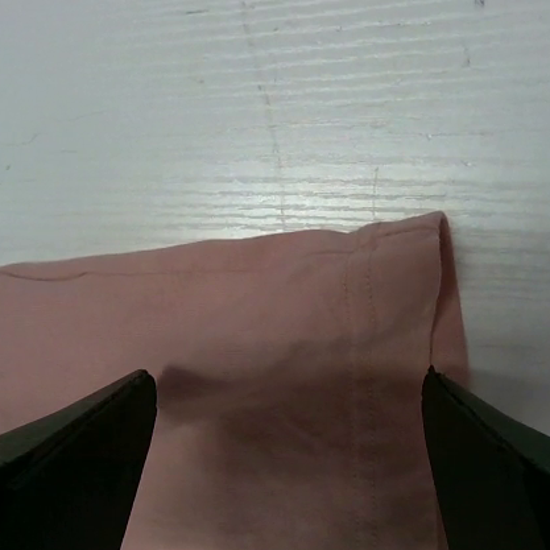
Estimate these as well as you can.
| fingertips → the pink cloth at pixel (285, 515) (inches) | 2 |
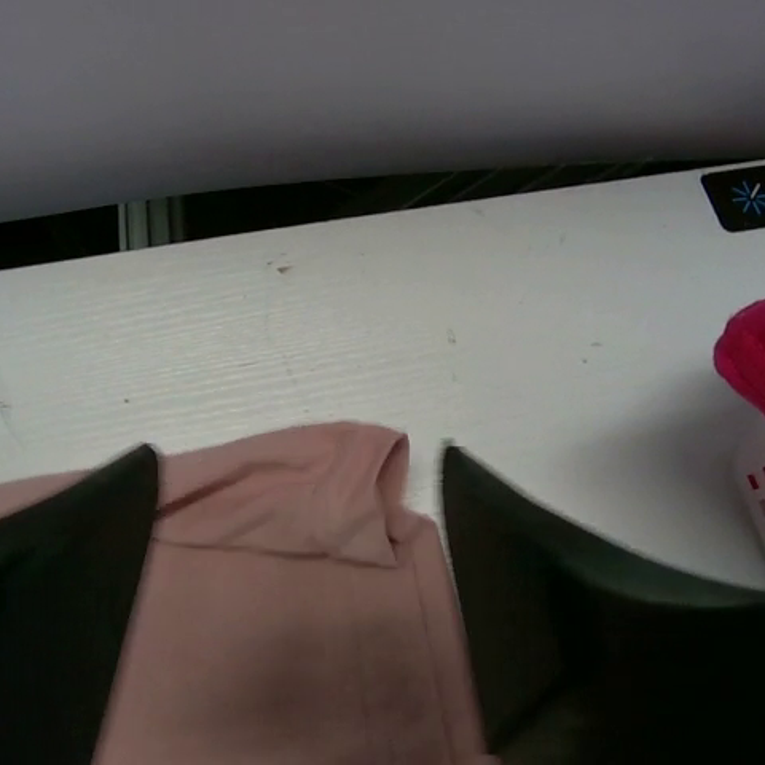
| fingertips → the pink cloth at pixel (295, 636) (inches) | 4 |
